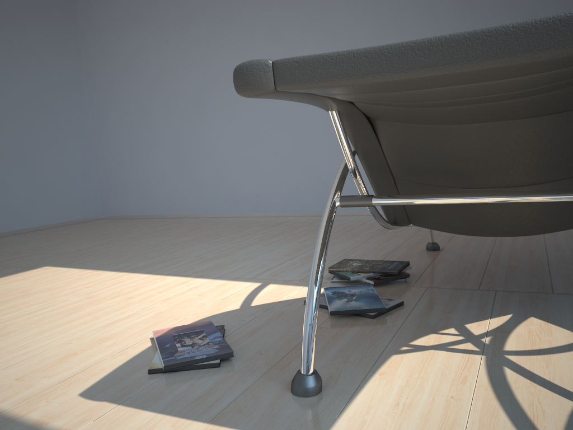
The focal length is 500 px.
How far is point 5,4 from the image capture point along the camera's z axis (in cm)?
484

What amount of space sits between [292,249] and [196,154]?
251 centimetres

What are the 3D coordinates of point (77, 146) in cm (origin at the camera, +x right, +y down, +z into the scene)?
(-235, -77, 558)

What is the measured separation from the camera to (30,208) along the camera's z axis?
5.05 m

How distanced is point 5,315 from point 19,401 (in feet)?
2.99

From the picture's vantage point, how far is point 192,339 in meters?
1.48

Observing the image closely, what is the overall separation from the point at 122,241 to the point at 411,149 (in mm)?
3068

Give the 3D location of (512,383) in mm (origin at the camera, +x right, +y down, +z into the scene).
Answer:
(514, 383, 1131)

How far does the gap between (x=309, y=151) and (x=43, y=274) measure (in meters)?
2.57

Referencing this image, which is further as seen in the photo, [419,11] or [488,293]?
[419,11]

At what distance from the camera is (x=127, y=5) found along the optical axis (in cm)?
530

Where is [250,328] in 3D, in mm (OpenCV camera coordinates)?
(-117, 372, 1631)

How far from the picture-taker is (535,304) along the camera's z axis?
1.67 m

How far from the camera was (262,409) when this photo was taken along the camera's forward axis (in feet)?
3.59

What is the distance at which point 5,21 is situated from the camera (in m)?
4.83

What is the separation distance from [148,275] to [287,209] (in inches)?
92.8

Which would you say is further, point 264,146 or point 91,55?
point 91,55

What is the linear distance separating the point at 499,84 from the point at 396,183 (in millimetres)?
786

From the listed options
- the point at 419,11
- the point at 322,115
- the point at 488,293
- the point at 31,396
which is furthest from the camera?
the point at 322,115

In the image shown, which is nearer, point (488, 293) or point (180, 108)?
point (488, 293)

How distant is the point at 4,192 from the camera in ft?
15.8

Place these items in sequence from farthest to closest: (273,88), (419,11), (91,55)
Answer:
1. (91,55)
2. (419,11)
3. (273,88)

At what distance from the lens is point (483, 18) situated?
12.6 ft
